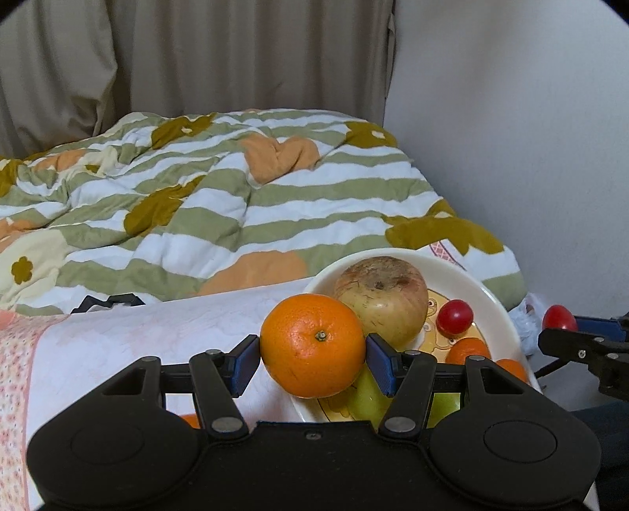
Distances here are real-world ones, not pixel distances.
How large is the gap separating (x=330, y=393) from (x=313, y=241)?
400 mm

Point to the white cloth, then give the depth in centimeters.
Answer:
(138,334), 22.0 centimeters

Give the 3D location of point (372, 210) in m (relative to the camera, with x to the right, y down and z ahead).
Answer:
(0.131, -0.142, 0.637)

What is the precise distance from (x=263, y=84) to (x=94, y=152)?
0.728 metres

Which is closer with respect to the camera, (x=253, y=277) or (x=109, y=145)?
(x=253, y=277)

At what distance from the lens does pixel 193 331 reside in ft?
0.751

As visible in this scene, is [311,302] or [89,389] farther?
[89,389]

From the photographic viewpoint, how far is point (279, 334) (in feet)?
0.454

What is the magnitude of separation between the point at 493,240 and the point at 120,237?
749 millimetres

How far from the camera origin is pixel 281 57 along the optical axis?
962 mm

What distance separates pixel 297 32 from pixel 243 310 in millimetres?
1176

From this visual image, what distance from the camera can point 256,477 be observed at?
46 millimetres

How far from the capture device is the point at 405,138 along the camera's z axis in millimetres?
1034

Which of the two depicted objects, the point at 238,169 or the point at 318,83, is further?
the point at 318,83

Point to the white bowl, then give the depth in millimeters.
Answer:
(485, 294), 239 millimeters

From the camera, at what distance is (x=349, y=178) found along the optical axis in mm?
714

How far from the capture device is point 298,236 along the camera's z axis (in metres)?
0.544

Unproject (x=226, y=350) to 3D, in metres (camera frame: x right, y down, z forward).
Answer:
(-0.070, 0.061, 0.222)

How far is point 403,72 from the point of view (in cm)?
90.8
